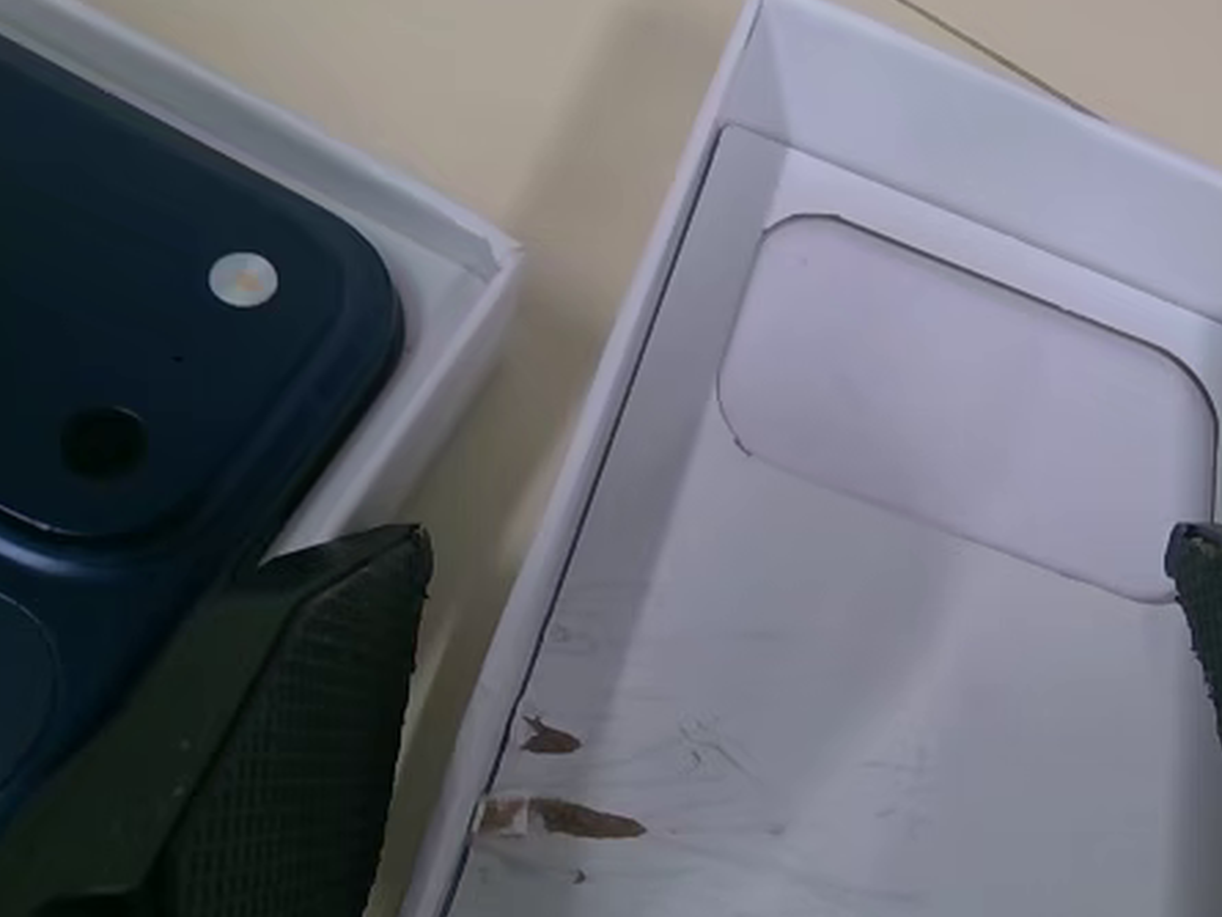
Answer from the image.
Between the thin insert and the lid, the nearer to the camera turns out to be the lid.
In the real world, the longest dimension of the thin insert is about seven centimetres.
The real-world distance between the thin insert and the lid is approximately four centimetres.
